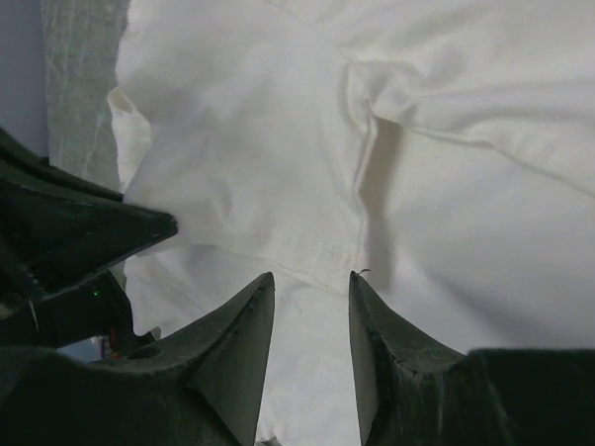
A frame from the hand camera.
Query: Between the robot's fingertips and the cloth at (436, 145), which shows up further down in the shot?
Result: the robot's fingertips
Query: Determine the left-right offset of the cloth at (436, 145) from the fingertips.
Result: 5.0 centimeters right
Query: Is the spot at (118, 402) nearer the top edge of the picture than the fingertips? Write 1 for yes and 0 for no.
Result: 0
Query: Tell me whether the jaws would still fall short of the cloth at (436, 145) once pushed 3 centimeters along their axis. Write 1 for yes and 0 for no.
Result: 1
